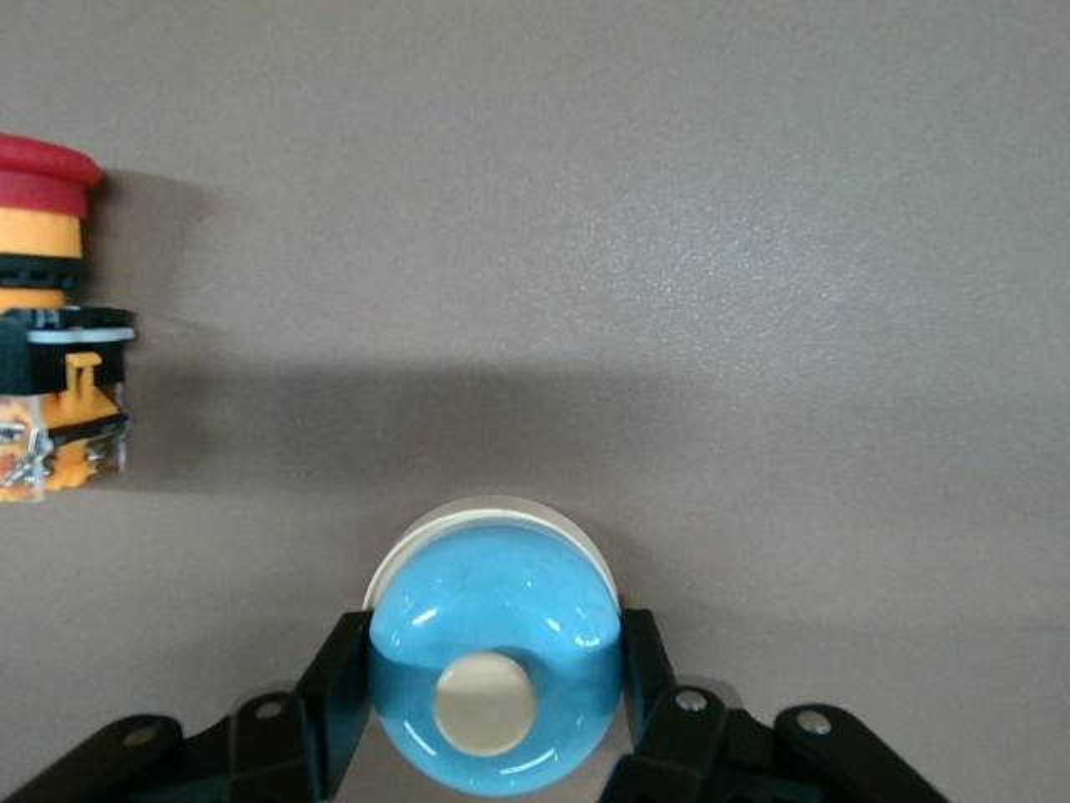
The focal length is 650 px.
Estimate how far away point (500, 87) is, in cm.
15.3
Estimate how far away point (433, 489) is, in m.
0.162
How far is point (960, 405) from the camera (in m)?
0.156
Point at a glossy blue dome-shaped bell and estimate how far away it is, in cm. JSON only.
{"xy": [492, 663], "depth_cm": 12.4}
